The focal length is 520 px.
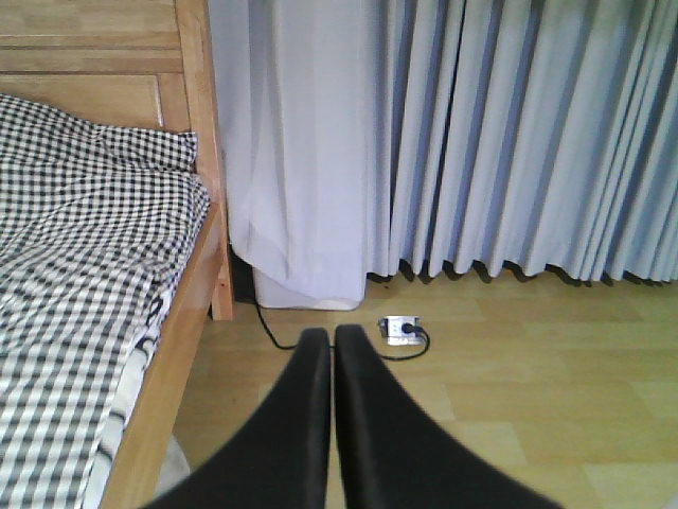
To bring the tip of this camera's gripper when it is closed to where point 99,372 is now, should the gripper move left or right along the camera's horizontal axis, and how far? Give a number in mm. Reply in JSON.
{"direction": "left", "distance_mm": 286}

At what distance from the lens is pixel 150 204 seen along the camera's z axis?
3.667 ft

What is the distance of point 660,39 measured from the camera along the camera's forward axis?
147.0cm

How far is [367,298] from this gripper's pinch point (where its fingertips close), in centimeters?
161.8

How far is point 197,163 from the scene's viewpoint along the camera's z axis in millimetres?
1362

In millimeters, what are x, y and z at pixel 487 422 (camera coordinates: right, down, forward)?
(386, 466, 1288)

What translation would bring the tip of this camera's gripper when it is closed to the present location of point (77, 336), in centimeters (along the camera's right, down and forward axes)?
(-32.4, 10.6, 56.1)

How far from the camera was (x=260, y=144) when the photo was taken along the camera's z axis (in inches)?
57.08

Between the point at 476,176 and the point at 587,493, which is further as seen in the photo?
the point at 476,176

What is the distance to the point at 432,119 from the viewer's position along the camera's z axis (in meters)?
1.563

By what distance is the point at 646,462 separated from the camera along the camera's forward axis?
1.196 meters

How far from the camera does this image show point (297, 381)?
9.2 cm

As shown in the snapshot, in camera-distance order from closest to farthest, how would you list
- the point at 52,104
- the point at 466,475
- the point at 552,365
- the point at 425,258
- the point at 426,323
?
1. the point at 466,475
2. the point at 52,104
3. the point at 552,365
4. the point at 426,323
5. the point at 425,258

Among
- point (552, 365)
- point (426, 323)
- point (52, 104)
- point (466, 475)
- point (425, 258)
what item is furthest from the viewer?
point (425, 258)

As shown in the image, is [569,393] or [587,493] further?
[569,393]

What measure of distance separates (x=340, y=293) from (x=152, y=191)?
67.4 cm

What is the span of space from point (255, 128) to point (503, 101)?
71.6 cm

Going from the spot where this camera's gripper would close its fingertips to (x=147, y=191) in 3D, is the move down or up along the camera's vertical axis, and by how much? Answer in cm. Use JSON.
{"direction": "up", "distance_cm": 11.6}

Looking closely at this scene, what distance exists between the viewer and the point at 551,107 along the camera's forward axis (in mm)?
1576

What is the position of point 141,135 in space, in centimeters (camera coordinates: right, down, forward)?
(-46.1, -23.6, 129.7)

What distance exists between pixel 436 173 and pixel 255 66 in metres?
0.629

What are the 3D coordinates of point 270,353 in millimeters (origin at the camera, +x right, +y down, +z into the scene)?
(-164, 345, 1482)

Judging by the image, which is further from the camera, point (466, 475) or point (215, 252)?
point (215, 252)

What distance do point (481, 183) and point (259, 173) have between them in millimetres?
693

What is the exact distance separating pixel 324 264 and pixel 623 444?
0.866 m

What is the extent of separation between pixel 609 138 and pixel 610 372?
676 mm

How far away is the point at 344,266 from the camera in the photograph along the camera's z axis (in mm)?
1561
